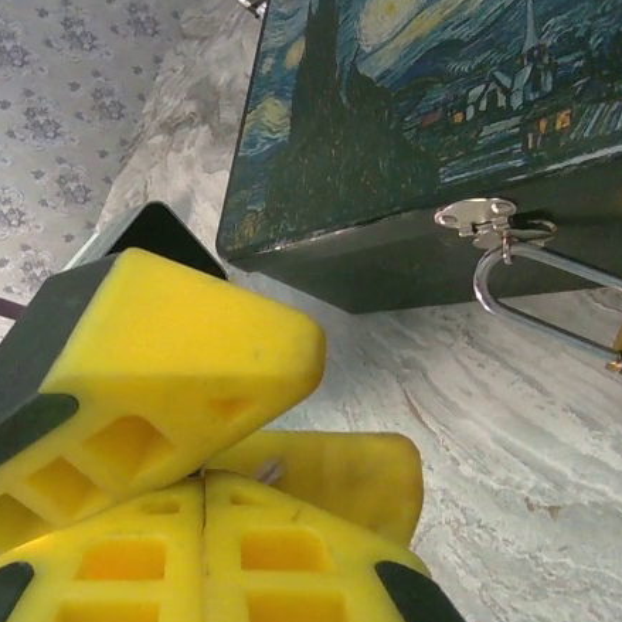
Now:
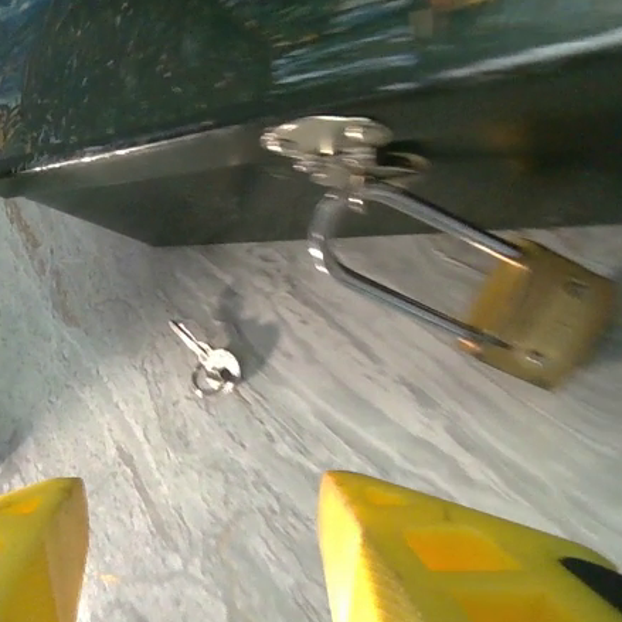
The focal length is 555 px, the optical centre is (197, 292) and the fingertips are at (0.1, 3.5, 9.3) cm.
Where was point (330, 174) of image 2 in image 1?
[486, 239]
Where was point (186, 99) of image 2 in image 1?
[381, 197]
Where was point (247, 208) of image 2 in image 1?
[427, 274]
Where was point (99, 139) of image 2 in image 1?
[322, 225]
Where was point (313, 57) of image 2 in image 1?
[463, 165]
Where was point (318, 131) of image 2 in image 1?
[473, 208]
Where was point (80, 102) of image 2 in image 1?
[308, 204]
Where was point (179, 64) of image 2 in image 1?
[375, 176]
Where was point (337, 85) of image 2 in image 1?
[478, 180]
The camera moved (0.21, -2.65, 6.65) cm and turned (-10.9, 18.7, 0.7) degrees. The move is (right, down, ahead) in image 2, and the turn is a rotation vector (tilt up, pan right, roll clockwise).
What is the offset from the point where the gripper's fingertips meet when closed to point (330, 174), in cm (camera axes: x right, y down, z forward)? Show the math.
In image 1: (486, 239)
Lens distortion: small
Without the rotation = (486, 239) rotated by (10.9, -18.7, -0.7) degrees = (287, 138)
Shift in x = 287 − 330 = -43 px
Pixels from centre = 287 − 197 = 90 px
Depth = (focal length × move right − pixels from centre × move ahead) / shift = (555 × 0.21 − 90 × 6.65) / (-43) = (116.55 − 598.5) / (-43) = -481.95 / (-43) = 11.2 cm
Right of the camera = (x − centre x) × depth / focal length = (330 − 197) × 11.2 / 555 = 2.7 cm
Down from the camera = (y − centre y) × depth / focal length = (174 − 292) × 11.2 / 555 = -2.4 cm
Offset = (right, down, depth) − fingertips = (2.7, -2.4, 11.2) − (0.1, 3.5, 9.3) = (2.6, -5.9, 1.9) cm
Between the fingers? no
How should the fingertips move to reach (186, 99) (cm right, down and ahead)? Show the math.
In image 1: (381, 197)
Lens distortion: small, but there's too little parallax to triangulate reliably
Depth ≈ 11.3 cm
Right of the camera = (x − centre x) × depth / focal length = (186 − 197) × 11.3 / 555 = -0.2 cm
Down from the camera = (y − centre y) × depth / focal length = (99 − 292) × 11.3 / 555 = -3.9 cm
Offset = (right, down, depth) − fingertips = (-0.2, -3.9, 11.3) − (0.1, 3.5, 9.3) = (-0.3, -7.4, 2.0) cm
Between the fingers? no
